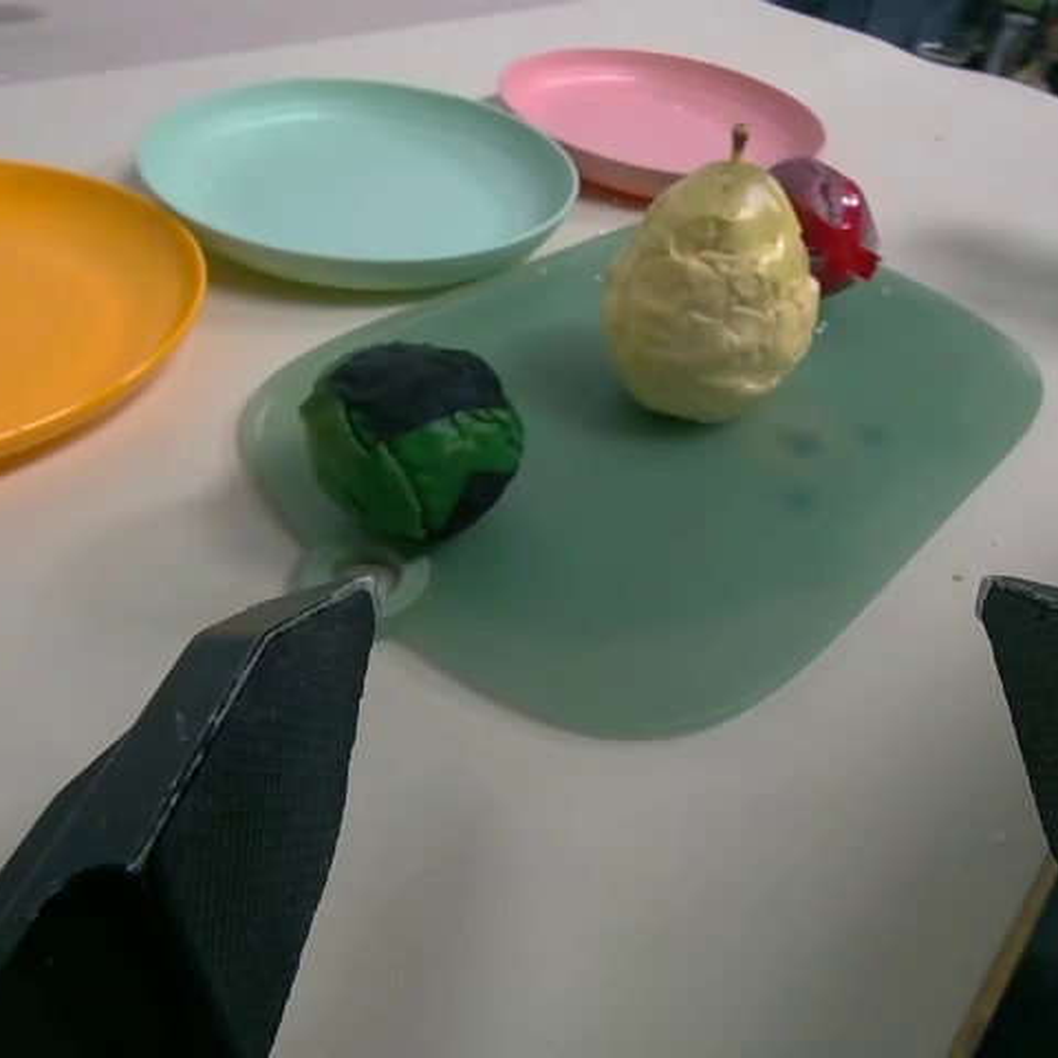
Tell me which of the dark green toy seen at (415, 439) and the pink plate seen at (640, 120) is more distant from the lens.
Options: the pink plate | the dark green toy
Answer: the pink plate
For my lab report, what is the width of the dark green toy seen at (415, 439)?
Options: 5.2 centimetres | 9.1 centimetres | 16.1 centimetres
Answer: 5.2 centimetres
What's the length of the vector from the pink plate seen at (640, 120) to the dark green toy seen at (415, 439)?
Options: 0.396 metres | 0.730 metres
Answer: 0.396 metres
